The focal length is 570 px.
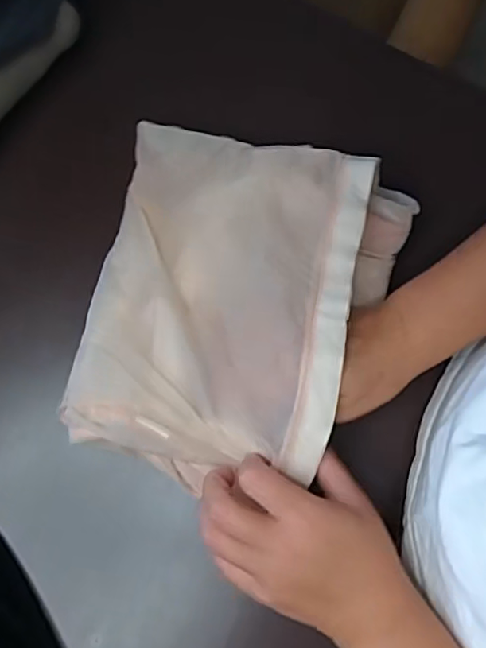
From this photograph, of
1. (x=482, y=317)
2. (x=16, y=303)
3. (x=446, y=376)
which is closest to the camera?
(x=482, y=317)

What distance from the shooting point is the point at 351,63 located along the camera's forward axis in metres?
0.46

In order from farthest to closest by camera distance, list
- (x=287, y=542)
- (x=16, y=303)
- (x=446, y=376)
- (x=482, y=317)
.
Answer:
1. (x=16, y=303)
2. (x=446, y=376)
3. (x=482, y=317)
4. (x=287, y=542)

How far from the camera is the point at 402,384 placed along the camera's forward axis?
1.195 ft

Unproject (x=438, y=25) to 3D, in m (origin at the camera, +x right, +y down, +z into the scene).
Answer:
(0.254, -0.387, 0.738)

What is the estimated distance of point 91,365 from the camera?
377mm

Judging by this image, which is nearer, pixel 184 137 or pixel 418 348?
pixel 418 348

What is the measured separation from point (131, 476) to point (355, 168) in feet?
0.89

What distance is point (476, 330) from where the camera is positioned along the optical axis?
34.8 centimetres

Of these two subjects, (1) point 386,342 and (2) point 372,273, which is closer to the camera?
(1) point 386,342

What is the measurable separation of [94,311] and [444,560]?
10.30 inches

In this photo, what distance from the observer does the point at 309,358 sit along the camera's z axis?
13.48 inches

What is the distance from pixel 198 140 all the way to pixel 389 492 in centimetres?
28.5

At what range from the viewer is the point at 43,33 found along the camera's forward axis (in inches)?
16.49

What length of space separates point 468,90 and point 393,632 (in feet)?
1.29

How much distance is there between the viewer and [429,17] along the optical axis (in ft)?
2.41

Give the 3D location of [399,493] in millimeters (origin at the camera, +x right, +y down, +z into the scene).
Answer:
(111, 120, 412)

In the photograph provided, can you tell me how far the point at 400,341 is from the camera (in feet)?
1.17

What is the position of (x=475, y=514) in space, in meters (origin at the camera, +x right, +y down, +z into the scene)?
(0.119, 0.098, 0.301)

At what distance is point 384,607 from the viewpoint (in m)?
0.31

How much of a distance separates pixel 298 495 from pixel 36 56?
365 millimetres

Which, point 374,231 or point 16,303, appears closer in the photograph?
point 374,231

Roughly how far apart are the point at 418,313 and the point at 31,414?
295mm
